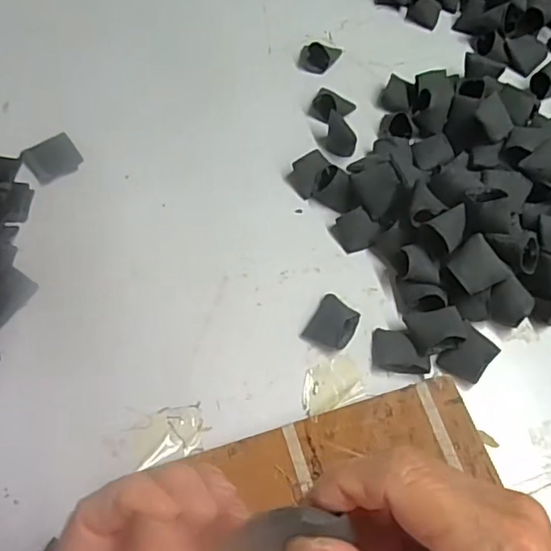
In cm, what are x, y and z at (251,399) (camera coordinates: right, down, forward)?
(-1.9, 9.9, 44.3)

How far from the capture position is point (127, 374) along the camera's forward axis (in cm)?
45.5

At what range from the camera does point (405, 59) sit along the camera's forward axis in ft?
2.062

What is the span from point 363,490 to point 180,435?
28.2 cm

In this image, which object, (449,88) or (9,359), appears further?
(449,88)

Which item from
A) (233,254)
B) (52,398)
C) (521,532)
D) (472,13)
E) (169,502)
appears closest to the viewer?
(521,532)

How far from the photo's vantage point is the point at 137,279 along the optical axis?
19.48 inches

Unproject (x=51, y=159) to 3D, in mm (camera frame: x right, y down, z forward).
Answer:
(-228, -118, 563)

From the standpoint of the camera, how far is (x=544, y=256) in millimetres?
463

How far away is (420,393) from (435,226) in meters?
0.136

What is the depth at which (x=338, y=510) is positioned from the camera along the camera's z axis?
17.9 cm

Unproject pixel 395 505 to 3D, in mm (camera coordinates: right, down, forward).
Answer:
(36, 69, 166)

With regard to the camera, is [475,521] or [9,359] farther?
[9,359]

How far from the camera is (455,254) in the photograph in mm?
463

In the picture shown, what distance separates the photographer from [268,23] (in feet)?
2.191

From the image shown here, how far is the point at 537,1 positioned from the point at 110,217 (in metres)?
0.521

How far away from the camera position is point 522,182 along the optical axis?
48.9 cm

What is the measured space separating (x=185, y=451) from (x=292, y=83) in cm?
41.0

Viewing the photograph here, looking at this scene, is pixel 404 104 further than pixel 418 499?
Yes

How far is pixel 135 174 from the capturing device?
556mm

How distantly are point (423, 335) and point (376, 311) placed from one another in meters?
0.053

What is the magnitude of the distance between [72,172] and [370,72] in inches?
13.44

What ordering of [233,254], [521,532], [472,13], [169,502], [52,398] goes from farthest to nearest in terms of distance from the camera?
[472,13] → [233,254] → [52,398] → [169,502] → [521,532]
